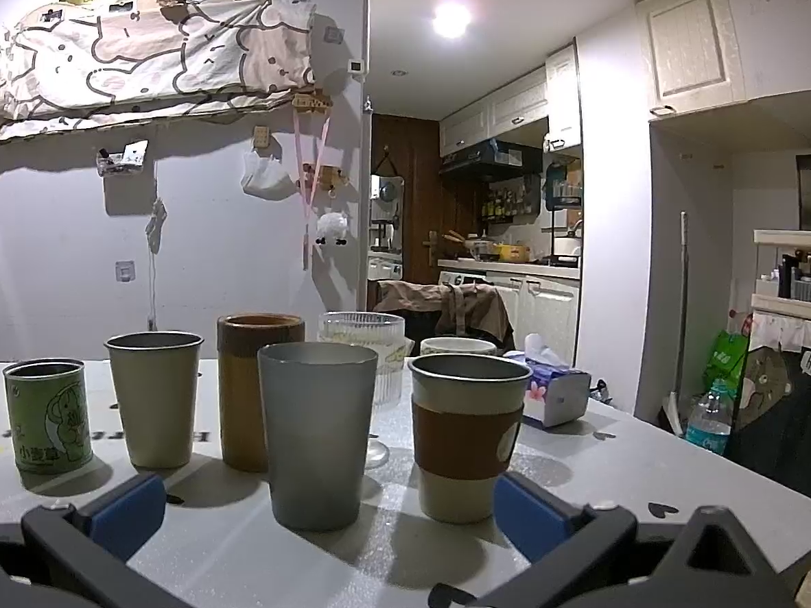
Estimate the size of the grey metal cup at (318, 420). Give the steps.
True size ≈ 13.2 cm
Endpoints: (318, 343), (318, 530)
Apparent size = 530 − 343 = 187 px
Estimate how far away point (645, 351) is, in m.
1.657
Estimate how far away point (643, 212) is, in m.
1.598
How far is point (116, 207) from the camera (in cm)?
132.0
